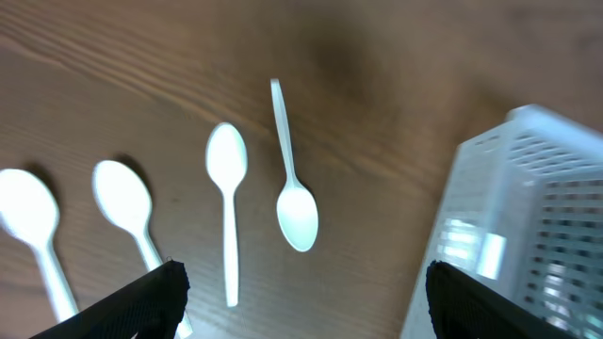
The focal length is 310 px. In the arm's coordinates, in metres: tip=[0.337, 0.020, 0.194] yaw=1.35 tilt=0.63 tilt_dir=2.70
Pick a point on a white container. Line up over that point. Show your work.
White container: pixel (539, 147)
Where the gripper would land: (268, 238)
Gap right in the image ≈ 0.247 m
Gap up in the image ≈ 0.087 m
Image right, in the arm's axes = (cos(yaw), sin(yaw)) = (cos(1.35), sin(1.35)) = (0.219, 0.976)
Image up, in the arm's axes = (-sin(yaw), cos(yaw)) = (-0.976, 0.219)
Move = gap right × image right + gap up × image up = 0.247 × (0.219, 0.976) + 0.087 × (-0.976, 0.219) = (-0.031, 0.260) m
Goal = tip + move = (0.337, 0.020) + (-0.031, 0.260) = (0.306, 0.280) m
Length of the move = √((-0.031)² + 0.260²) = 0.262 m
Lined up before moving (within 0.02 m)? 0.262 ≥ 0.02, so no
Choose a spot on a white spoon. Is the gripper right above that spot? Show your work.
White spoon: pixel (122, 196)
Where the gripper would land: (268, 238)
Gap right in the image ≈ -0.130 m
Gap up in the image ≈ 0.035 m
Image right, in the arm's axes = (cos(yaw), sin(yaw)) = (cos(1.35), sin(1.35)) = (0.219, 0.976)
Image up, in the arm's axes = (-sin(yaw), cos(yaw)) = (-0.976, 0.219)
Move = gap right × image right + gap up × image up = -0.130 × (0.219, 0.976) + 0.035 × (-0.976, 0.219) = (-0.063, -0.119) m
Goal = tip + move = (0.337, 0.020) + (-0.063, -0.119) = (0.274, -0.099) m
Length of the move = √((-0.063)² + (-0.119)²) = 0.135 m
Lined up (within 0.02 m)? 0.135 ≥ 0.02, so no
